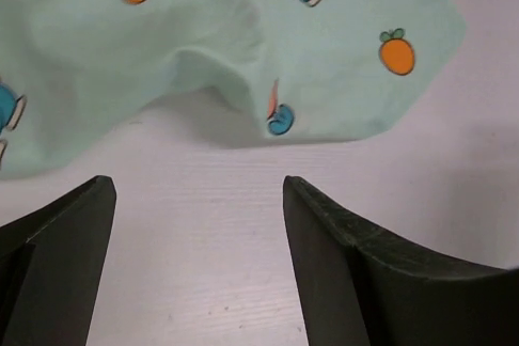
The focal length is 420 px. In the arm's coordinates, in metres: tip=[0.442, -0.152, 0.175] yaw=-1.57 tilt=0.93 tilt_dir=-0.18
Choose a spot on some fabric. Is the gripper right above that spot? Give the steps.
Fabric: at (115, 26)
Going straight down, the gripper lands at: (154, 165)
Offset right in the picture: about -0.027 m
Offset up in the picture: about 0.089 m
Picture right, in the arm's axes = (cos(yaw), sin(yaw)) = (cos(-1.57), sin(-1.57)) = (0.001, -1.000)
Picture up, in the arm's axes = (-sin(yaw), cos(yaw)) = (1.000, 0.001)
Move = offset right * picture right + offset up * picture up = -0.027 * (0.001, -1.000) + 0.089 * (1.000, 0.001) = (0.089, 0.027) m
New position = tip + move = (0.442, -0.152) + (0.089, 0.027) = (0.531, -0.125) m
Distance to move = sqrt(0.089^2 + 0.027^2) = 0.093 m
Lined up (within 0.02 m)? 0.093 >= 0.02, so no
